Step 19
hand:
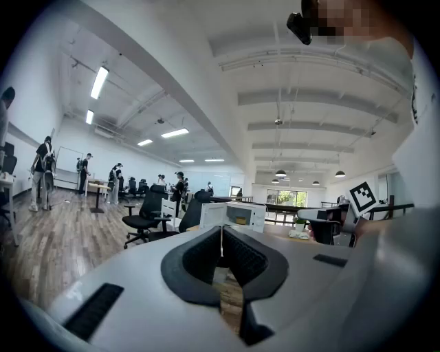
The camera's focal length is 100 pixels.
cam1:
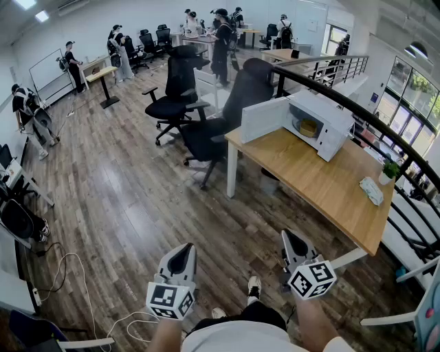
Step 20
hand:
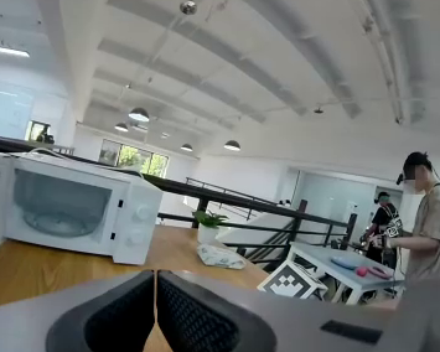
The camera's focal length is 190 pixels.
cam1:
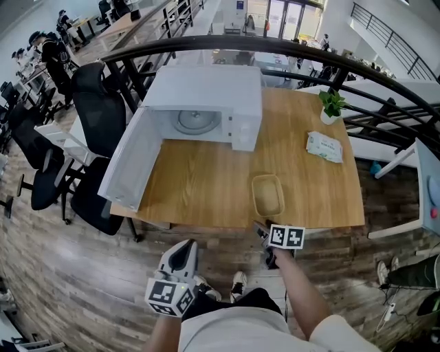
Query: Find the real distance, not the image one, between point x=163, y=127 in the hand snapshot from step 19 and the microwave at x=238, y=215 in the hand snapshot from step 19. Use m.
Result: Approximately 4.71 m
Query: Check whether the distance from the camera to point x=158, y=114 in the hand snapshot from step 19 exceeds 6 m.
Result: No
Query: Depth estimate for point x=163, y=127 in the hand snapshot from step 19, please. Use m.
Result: Approximately 3.97 m
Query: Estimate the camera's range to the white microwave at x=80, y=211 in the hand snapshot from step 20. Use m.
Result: Approximately 0.52 m
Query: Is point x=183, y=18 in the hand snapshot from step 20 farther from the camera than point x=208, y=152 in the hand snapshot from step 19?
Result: No
